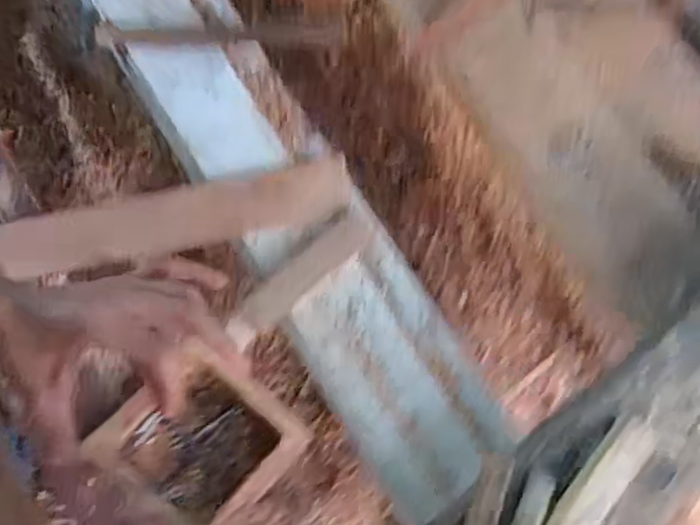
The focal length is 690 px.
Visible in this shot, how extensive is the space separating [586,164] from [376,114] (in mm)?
479

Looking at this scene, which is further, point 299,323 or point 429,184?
point 429,184

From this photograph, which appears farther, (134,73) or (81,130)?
(81,130)

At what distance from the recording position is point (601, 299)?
3.940 ft

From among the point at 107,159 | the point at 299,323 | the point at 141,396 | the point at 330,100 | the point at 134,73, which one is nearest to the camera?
the point at 141,396

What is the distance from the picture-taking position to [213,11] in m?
0.785

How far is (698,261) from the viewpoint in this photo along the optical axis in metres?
0.800

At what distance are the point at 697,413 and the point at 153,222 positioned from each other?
52.9 cm

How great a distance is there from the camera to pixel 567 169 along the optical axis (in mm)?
795

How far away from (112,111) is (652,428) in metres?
0.920

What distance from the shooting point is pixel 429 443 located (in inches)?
26.94

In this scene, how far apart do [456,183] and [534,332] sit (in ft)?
0.900

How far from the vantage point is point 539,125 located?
0.798m

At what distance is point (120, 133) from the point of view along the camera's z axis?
112.8cm

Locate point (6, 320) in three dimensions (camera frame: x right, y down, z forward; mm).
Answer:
(-201, 33, 382)

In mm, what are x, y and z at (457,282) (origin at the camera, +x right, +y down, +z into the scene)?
(164, 35, 1131)

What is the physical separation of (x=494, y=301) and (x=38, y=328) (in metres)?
0.878

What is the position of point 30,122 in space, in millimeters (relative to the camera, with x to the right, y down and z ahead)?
(-564, -246, 1184)

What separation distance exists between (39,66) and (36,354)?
978 millimetres

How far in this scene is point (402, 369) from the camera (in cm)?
69.2

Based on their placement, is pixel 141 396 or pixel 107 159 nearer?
pixel 141 396

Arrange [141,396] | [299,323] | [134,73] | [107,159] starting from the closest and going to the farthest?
[141,396]
[299,323]
[134,73]
[107,159]

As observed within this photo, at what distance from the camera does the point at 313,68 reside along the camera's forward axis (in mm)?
1239
